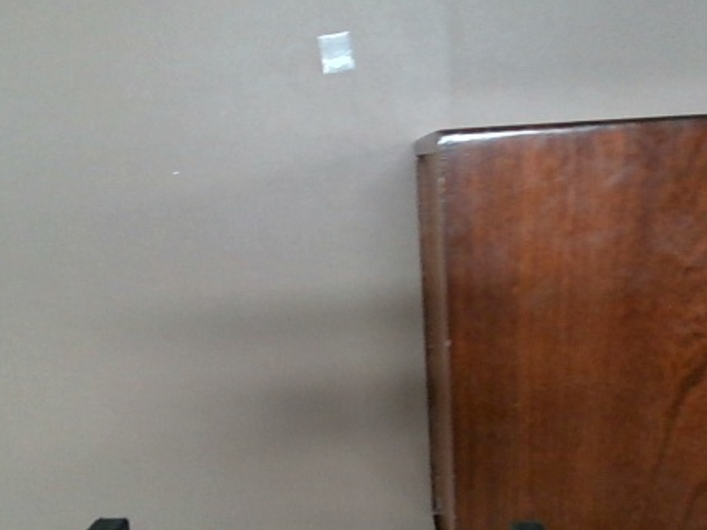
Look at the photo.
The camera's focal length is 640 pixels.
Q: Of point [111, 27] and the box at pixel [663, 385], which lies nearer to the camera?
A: It looks like the box at pixel [663, 385] is nearer.
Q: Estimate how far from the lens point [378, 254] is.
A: Roughly 547 mm from the viewpoint.
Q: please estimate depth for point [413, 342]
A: The depth is 557 mm.
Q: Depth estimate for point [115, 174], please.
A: That's 541 mm.
